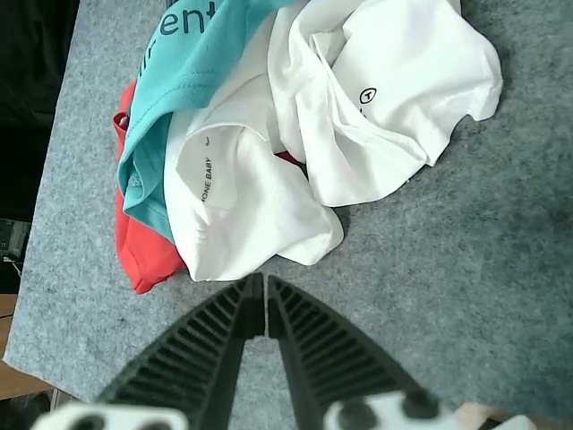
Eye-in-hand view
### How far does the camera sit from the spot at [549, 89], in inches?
8.7

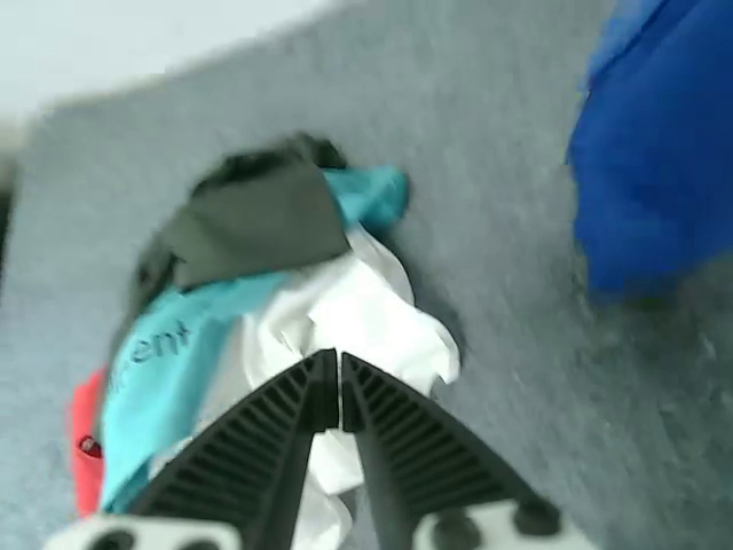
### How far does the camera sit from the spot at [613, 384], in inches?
11.6

